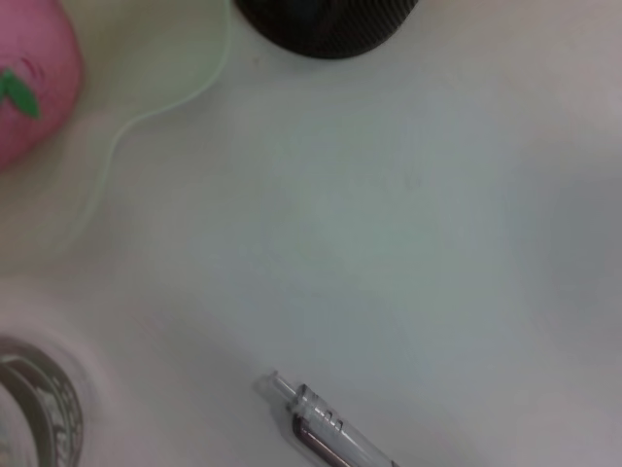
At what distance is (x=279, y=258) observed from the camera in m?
0.22

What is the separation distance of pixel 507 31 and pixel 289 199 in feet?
0.40

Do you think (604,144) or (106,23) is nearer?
(106,23)

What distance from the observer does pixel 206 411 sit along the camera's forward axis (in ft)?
0.70

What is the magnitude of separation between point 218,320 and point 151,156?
0.07 meters

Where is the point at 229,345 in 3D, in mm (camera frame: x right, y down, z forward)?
(-27, 40, 217)

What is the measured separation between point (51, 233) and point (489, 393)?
0.570 feet

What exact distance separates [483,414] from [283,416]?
78 millimetres

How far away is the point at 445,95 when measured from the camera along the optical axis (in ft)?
0.81

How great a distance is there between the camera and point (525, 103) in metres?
0.25

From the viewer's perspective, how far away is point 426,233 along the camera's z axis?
9.29 inches

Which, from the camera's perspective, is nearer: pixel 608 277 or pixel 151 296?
pixel 151 296

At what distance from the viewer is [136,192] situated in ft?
0.71

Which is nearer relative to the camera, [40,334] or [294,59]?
[40,334]

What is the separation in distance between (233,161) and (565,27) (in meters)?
0.16

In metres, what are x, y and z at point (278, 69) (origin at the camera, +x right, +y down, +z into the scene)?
(-0.010, -0.065, 0.233)

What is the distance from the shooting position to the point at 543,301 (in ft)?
0.79

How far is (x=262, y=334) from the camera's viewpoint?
220mm

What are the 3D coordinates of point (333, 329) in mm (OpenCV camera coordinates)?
(11, 35, 225)

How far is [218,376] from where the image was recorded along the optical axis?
0.705 ft

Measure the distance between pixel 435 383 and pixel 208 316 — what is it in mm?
91
